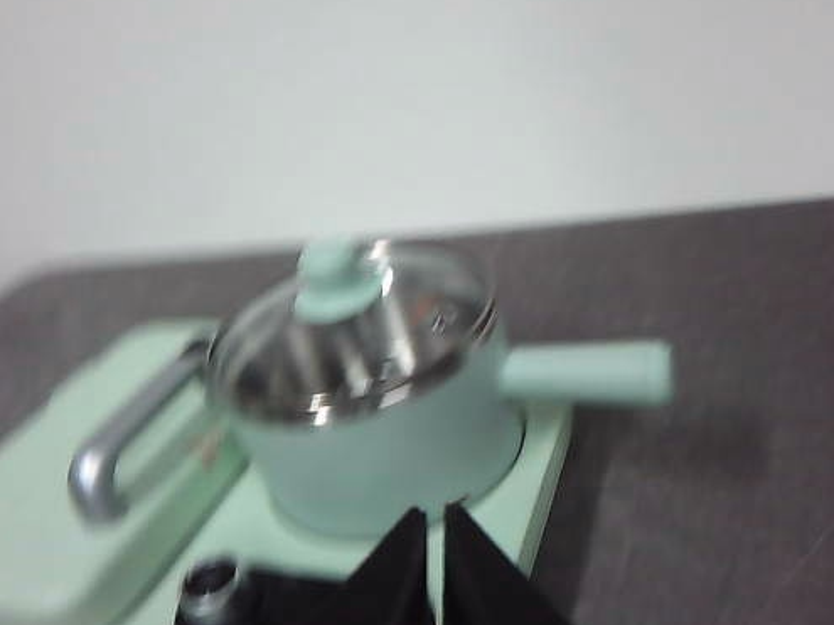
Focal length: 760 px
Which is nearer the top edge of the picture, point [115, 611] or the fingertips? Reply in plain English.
The fingertips are closer to the top edge than point [115, 611].
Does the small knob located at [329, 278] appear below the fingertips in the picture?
No.
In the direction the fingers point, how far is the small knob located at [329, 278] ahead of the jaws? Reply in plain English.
10.1 in ahead.
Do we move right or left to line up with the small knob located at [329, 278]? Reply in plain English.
The answer is left.
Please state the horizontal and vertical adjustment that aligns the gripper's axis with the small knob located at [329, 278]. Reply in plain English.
It's 2.0 in to the left and 1.2 in down in the gripper's frame.
